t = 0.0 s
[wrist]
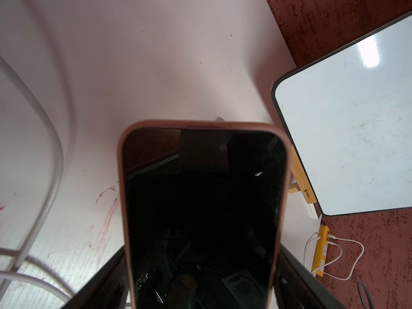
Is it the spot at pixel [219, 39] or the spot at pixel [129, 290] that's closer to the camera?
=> Between the spot at pixel [129, 290] and the spot at pixel [219, 39], the nearer to the camera turns out to be the spot at pixel [129, 290].
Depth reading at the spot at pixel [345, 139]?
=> From where the picture was taken, the spot at pixel [345, 139] is about 11.7 in away.
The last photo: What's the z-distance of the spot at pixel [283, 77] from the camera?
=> The depth of the spot at pixel [283, 77] is 9.5 in.
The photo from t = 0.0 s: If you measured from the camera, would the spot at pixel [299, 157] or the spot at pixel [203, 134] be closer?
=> Looking at the spot at pixel [299, 157] and the spot at pixel [203, 134], what sits nearer the lens is the spot at pixel [203, 134].
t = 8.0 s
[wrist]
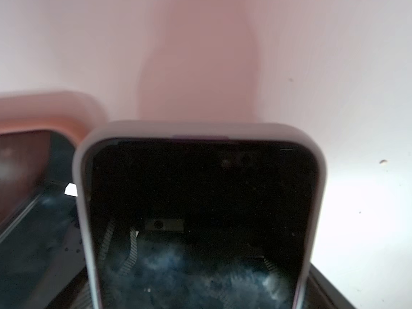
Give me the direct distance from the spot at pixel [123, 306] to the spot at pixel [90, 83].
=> Taking depth into account, the spot at pixel [123, 306] and the spot at pixel [90, 83] are 3.0 in apart.
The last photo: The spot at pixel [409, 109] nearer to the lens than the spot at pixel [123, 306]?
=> No
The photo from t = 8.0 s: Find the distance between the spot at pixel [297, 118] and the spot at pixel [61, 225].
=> The segment joining the spot at pixel [297, 118] and the spot at pixel [61, 225] has a length of 4.4 in.
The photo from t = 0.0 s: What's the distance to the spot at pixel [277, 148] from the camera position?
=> The z-distance from the camera to the spot at pixel [277, 148] is 2.9 in.
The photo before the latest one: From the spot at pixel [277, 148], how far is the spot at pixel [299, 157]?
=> In the real scene, the spot at pixel [277, 148] and the spot at pixel [299, 157] are separated by 12.1 in, point to point.
